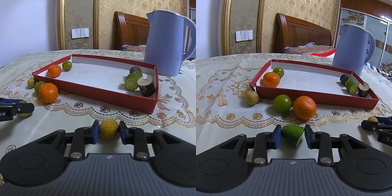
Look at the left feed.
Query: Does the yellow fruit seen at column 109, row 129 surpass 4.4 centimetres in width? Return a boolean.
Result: False
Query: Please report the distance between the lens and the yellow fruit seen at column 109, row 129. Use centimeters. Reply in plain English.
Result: Looks like 12.6 centimetres.
